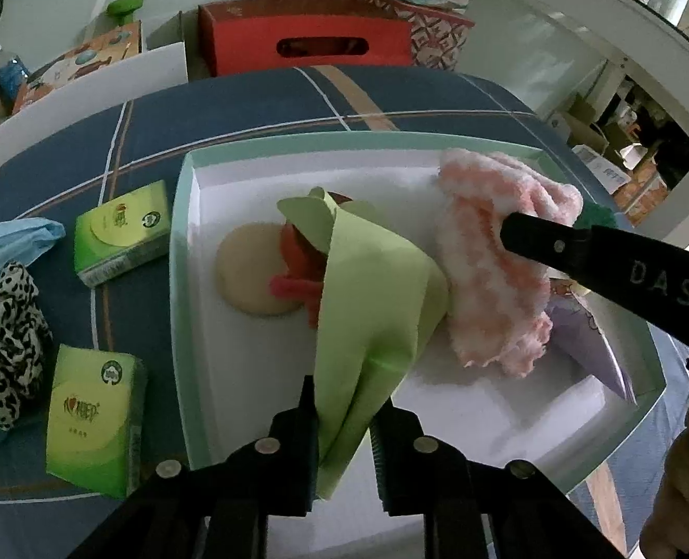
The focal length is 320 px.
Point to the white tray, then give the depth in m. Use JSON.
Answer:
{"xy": [186, 279], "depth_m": 0.136}

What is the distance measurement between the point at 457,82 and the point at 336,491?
0.458 metres

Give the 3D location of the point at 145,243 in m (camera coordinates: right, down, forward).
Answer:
(-0.103, -0.021, 0.142)

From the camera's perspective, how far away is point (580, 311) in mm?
138

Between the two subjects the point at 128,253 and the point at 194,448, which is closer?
the point at 194,448

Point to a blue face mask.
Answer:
[14, 243]

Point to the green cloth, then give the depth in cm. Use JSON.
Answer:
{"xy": [373, 310], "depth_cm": 10.3}

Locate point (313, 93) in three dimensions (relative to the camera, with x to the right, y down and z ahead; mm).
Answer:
(-29, -182, 273)

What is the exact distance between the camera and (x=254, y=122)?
0.769ft

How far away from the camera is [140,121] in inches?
8.92

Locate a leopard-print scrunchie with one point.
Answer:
[9, 342]

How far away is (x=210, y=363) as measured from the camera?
5.23 inches

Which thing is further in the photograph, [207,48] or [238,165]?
[207,48]

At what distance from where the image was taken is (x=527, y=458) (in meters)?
0.130

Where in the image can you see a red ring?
(298,271)

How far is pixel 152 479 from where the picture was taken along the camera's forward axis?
0.056 meters

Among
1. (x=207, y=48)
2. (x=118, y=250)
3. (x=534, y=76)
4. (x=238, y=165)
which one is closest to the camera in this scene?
(x=118, y=250)

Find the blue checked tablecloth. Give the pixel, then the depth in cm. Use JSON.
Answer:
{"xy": [248, 118], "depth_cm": 23.7}

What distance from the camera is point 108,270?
0.138 meters

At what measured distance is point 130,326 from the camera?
0.136 metres

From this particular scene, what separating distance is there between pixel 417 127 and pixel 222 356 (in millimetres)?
247

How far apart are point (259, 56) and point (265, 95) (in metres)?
0.174

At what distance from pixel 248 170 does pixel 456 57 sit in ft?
2.130
